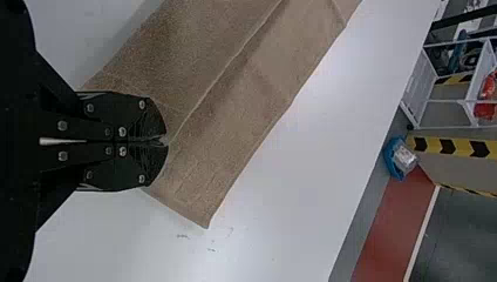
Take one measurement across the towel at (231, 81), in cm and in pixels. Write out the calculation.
Physical span ≈ 20.8 cm
Endpoints: (144, 21), (280, 115)
Apparent span = √((280 − 144)² + (115 − 21)²) = 165 px
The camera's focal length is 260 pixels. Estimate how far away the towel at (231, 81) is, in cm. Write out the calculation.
Depth = focal length × physical span / apparent span = 260 × 20.8 / 165 = 32.8 cm
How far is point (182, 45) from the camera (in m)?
0.27
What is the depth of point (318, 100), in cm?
43.1
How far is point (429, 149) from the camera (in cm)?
207.0
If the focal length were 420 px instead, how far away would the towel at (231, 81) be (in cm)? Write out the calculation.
Depth = focal length × physical span / apparent span = 420 × 20.8 / 165 = 52.9 cm
